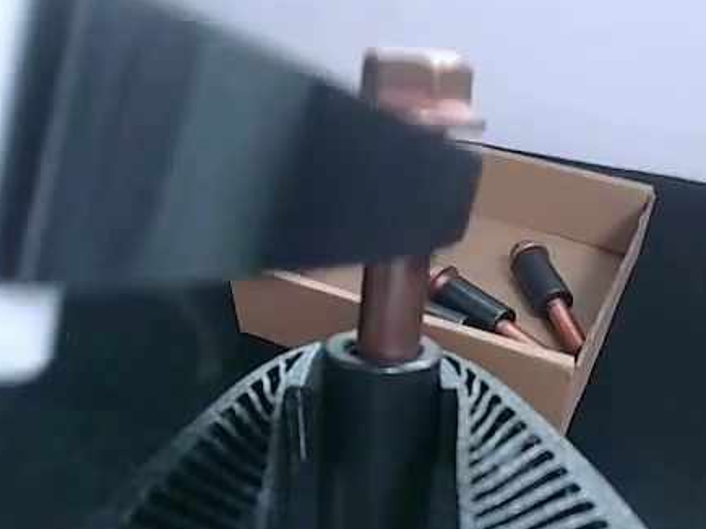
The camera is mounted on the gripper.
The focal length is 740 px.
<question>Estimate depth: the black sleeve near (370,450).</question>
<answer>12.0 cm</answer>
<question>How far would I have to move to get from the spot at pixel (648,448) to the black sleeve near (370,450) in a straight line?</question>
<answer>20.8 cm</answer>
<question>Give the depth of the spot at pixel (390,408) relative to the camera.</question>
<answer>11.7 cm</answer>
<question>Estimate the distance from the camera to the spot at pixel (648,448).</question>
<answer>28.8 cm</answer>
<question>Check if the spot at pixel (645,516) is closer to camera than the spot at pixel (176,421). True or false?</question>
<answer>True</answer>
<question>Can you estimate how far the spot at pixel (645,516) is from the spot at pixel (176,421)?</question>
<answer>18.5 cm</answer>
